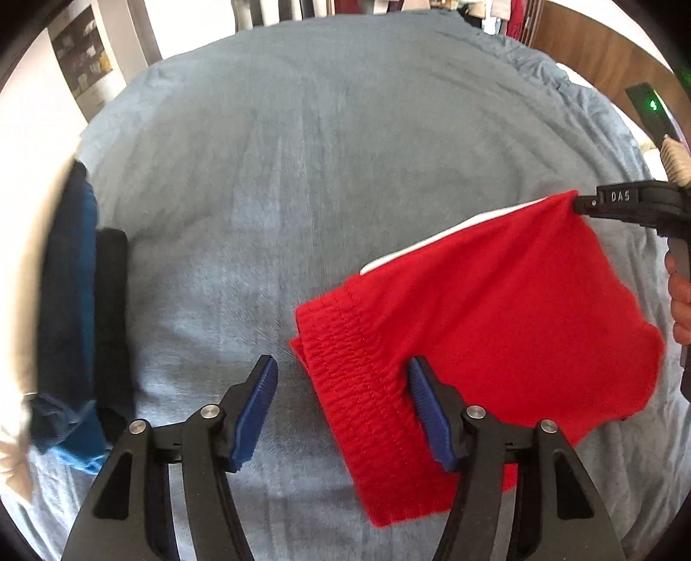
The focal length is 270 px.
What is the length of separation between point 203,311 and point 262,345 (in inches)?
1.84

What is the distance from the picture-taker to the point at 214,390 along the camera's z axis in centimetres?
13.2

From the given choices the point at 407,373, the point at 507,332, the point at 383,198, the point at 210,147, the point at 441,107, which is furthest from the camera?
the point at 441,107

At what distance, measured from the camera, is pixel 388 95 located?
254mm

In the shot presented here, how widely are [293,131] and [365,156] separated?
0.080m

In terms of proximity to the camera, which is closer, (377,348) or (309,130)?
(377,348)

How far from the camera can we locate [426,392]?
86 millimetres

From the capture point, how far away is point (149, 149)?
236 mm

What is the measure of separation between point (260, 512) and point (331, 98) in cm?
37.8

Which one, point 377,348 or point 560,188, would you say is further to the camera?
point 560,188

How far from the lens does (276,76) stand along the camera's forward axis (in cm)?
29.8

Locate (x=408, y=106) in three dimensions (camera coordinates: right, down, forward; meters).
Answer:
(0.076, -0.215, 0.242)

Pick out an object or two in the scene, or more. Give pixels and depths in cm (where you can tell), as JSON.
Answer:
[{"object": "grey-blue bed", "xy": [302, 173], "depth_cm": 19.3}, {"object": "white strip", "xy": [487, 216]}, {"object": "ribbed elastic waistband", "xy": [359, 380], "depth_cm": 10.3}, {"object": "red pants", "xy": [475, 319], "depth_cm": 12.9}]

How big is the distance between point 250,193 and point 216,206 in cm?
2.9

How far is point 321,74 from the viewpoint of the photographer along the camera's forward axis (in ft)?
0.946

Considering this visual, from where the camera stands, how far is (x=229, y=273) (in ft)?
0.524

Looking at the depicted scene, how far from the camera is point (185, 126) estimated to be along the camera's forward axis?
248 millimetres

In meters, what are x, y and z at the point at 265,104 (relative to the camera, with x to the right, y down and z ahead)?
(-0.092, -0.228, 0.250)
